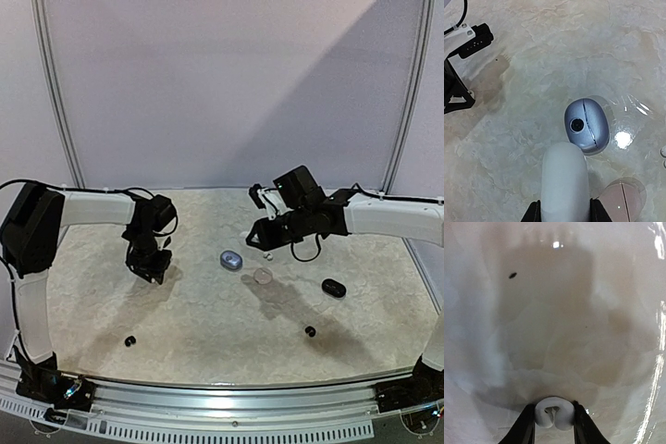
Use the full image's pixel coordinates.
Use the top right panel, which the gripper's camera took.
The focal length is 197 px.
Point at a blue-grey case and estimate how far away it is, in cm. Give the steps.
Location: (587, 126)
Edges: (578, 99), (595, 153)
Apparent span = √((595 - 578)² + (153 - 99)²) = 57 px
True span ≈ 6.5 cm
Depth = focal length × true span / apparent span = 197 × 6.5 / 57 = 22.5 cm
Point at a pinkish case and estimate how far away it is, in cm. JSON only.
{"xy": [624, 202], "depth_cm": 18.2}
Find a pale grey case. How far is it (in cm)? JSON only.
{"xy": [564, 178], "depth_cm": 8.3}
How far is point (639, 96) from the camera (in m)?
0.230
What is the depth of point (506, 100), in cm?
28.6
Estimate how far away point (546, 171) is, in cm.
9.0
